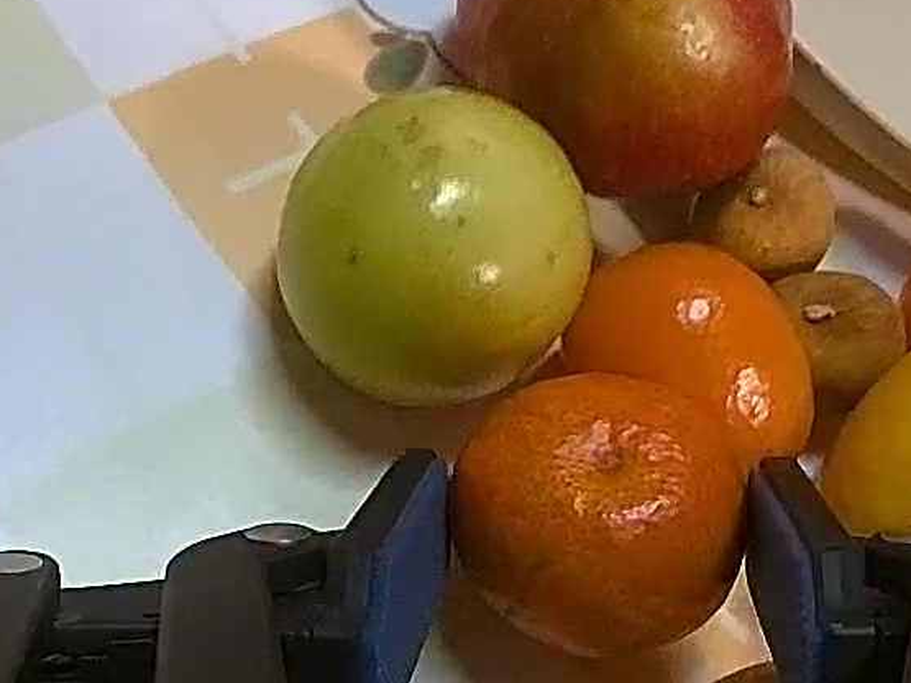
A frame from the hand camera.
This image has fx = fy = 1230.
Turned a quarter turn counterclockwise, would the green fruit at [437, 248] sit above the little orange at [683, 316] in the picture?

no

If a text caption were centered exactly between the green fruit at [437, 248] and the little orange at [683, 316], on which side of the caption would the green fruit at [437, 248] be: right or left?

left

